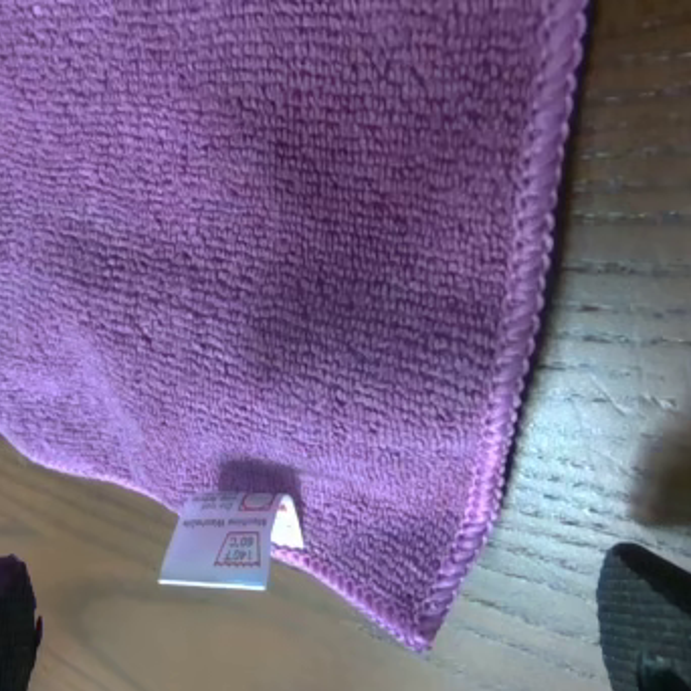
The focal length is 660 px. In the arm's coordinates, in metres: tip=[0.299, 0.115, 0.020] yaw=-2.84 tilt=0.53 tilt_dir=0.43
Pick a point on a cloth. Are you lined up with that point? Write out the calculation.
Cloth: pixel (152, 225)
Spot straight below the gripper: (386, 486)
Gap right in the image ≈ -0.053 m
Gap up in the image ≈ 0.039 m
Image right, in the arm's axes = (cos(yaw), sin(yaw)) = (cos(-2.84), sin(-2.84)) = (-0.955, -0.297)
Image up, in the arm's axes = (-sin(yaw), cos(yaw)) = (0.297, -0.955)
Move = gap right · image right + gap up · image up = -0.053 · (-0.955, -0.297) + 0.039 · (0.297, -0.955) = (0.062, -0.022) m
Target = tip + move = (0.299, 0.115) + (0.062, -0.022) = (0.361, 0.093) m
Length of the move = √(0.062² + (-0.022)²) = 0.066 m
Lined up (within 0.02 m)? 0.066 ≥ 0.02, so no
